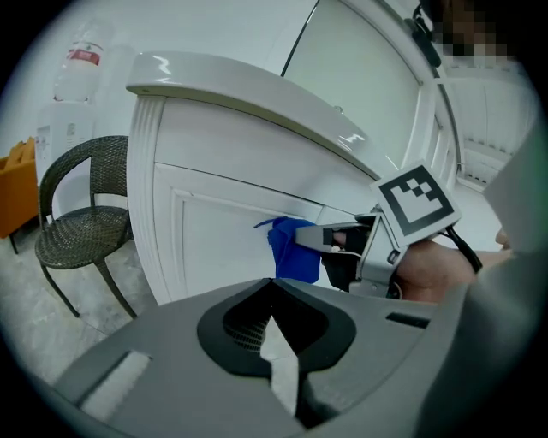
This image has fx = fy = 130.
**Question:** Using depth, how far is the spot at (169, 233) from the spot at (388, 186)? (in inches)
**Answer:** 12.1 in

**Question:** Which lies at the greater depth: the spot at (354, 300) or the spot at (262, 139)?
**Answer:** The spot at (262, 139)

**Question:** Figure out whether the spot at (200, 287) or the spot at (169, 233) is nearer the camera.
**Answer:** The spot at (169, 233)

**Question:** Which of the spot at (388, 186) and the spot at (154, 192) is at the front, depth-wise?
**Answer:** The spot at (388, 186)

**Question:** How far does the spot at (271, 145) lie from the point of view of this shot? (in inches)
**Answer:** 6.8 in

**Question:** What's the spatial distance between the spot at (154, 192) and the spot at (271, 145)? (in inches)
**Answer:** 7.6 in

